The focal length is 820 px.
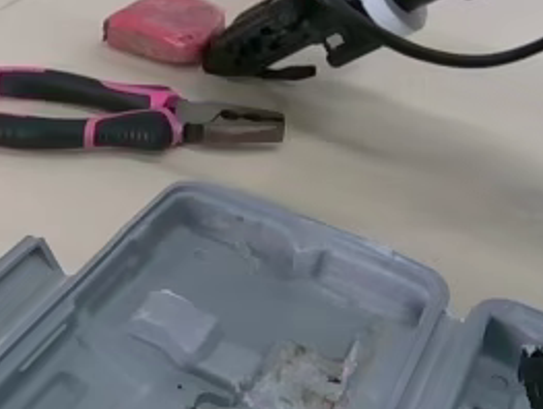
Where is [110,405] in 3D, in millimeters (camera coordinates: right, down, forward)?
(-52, 65, 254)

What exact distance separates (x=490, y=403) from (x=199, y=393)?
0.315 ft

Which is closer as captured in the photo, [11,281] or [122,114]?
[11,281]

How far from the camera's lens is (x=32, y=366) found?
0.844 ft

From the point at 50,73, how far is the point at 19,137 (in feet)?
0.178

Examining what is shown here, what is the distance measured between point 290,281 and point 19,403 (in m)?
0.115

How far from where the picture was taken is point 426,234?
36.8cm

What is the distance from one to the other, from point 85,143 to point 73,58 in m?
0.096

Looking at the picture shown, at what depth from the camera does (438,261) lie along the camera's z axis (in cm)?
35.4

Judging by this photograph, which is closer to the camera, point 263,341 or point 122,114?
point 263,341

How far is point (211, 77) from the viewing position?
462 millimetres

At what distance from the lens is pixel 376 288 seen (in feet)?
1.033

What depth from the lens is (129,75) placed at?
45.3 centimetres

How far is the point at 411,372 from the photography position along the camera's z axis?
273 millimetres

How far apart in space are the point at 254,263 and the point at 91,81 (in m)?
0.155

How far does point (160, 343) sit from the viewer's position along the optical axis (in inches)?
10.87

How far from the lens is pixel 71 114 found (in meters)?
0.413

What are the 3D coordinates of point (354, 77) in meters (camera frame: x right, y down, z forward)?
(0.045, -0.070, 0.478)

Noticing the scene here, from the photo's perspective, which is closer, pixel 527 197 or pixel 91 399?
pixel 91 399

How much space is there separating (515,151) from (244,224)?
6.77 inches

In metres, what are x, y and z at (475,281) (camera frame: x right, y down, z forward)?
(0.084, 0.033, 0.346)
